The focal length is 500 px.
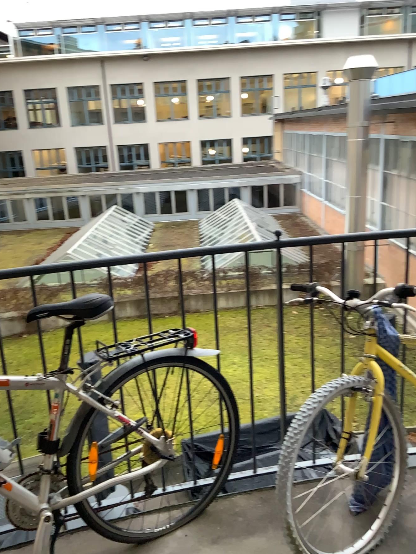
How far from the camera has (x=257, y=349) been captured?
2002mm

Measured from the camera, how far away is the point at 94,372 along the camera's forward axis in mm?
1645

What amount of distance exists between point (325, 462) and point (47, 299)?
1.24 meters

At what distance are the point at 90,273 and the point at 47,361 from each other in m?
0.34

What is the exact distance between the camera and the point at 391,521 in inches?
73.5

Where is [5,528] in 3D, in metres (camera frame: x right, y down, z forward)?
(-0.67, 0.83, 1.66)

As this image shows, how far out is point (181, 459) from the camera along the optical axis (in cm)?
194

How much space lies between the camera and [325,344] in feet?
6.73

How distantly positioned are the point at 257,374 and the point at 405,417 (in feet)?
1.89

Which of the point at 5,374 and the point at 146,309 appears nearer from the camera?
the point at 5,374

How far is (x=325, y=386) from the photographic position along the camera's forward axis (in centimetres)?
171

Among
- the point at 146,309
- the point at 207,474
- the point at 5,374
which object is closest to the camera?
the point at 5,374

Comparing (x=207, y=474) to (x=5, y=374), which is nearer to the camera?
(x=5, y=374)

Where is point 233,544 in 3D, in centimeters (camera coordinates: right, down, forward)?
(9, 94, 178)

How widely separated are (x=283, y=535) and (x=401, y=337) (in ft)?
2.61

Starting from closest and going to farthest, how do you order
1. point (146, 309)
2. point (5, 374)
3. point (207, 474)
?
1. point (5, 374)
2. point (146, 309)
3. point (207, 474)

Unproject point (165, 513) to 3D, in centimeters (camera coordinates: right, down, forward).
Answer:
(-16, 90, 192)

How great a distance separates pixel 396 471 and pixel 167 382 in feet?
3.01

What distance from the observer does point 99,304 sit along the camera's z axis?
161cm

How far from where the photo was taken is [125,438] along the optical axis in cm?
182

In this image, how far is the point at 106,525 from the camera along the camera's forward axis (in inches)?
72.6

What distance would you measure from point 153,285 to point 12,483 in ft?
2.60
